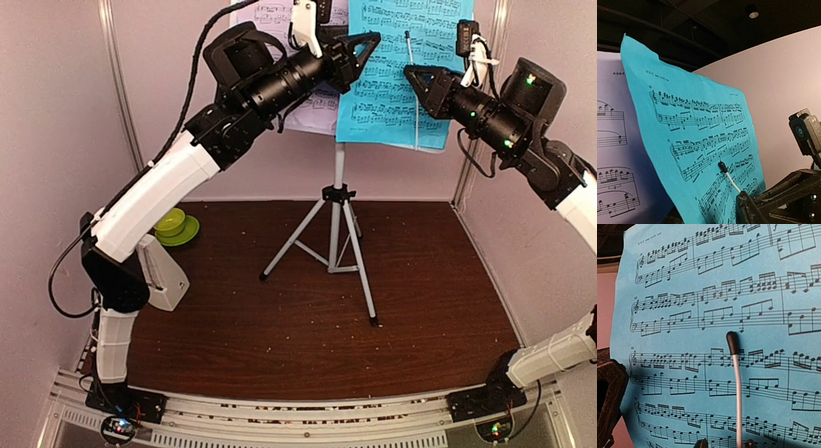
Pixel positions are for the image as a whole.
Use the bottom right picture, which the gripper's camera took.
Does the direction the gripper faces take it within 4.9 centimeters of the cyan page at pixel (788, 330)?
no
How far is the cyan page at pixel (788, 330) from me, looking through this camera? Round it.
I'd estimate 8 centimeters.
